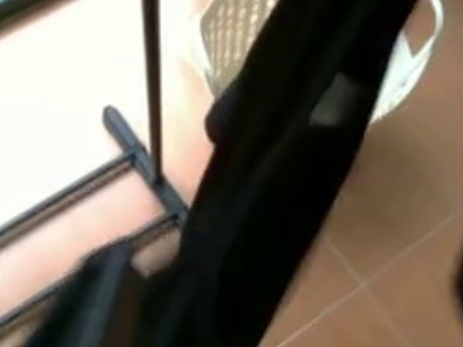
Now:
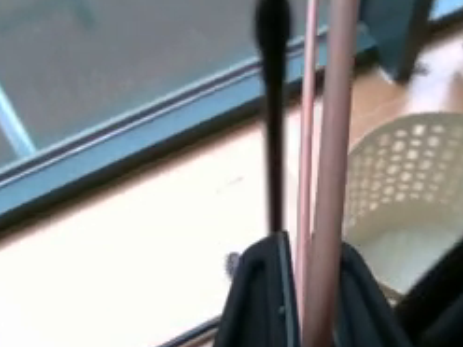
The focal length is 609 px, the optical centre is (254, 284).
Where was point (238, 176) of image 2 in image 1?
[104, 25]
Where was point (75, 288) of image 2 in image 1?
out of view
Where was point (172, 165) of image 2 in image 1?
[33, 14]
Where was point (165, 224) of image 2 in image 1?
[34, 78]
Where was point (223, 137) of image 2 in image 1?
out of view
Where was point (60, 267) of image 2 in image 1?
out of view
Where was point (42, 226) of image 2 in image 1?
out of view
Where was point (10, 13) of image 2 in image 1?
out of view
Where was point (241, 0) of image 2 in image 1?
out of view
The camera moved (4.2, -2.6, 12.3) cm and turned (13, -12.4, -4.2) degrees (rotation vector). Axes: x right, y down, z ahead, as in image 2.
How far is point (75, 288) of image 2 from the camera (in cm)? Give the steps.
Match in image 1: out of view, so can't triangulate
Depth by eye ≈ 128.3 cm
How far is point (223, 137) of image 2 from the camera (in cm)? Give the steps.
Match in image 1: out of view, so can't triangulate
Depth by eye ≈ 143.0 cm
